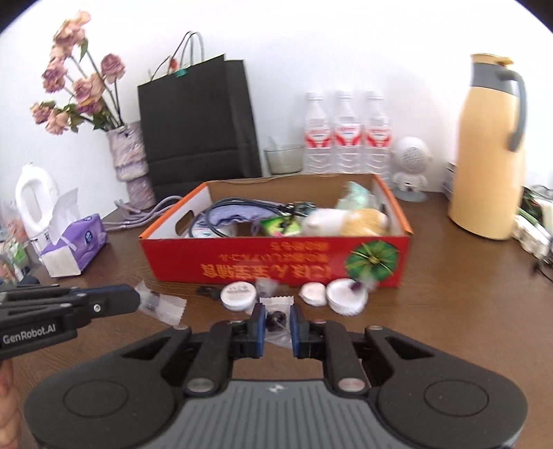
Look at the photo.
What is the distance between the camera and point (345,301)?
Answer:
about 25.5 cm
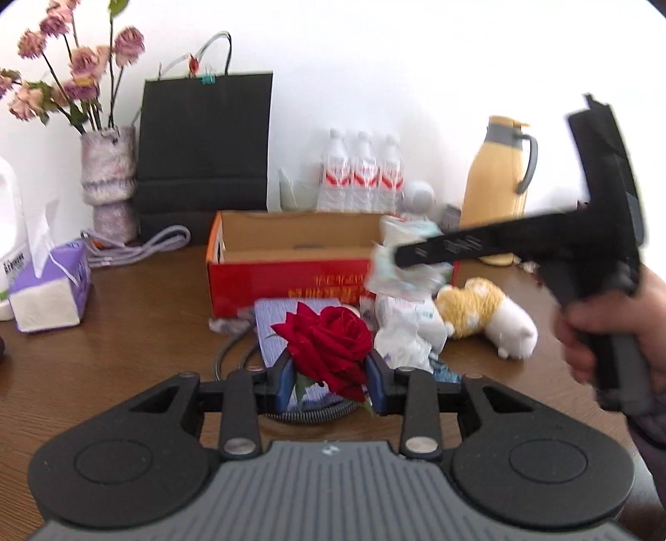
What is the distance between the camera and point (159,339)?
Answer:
about 29.9 cm
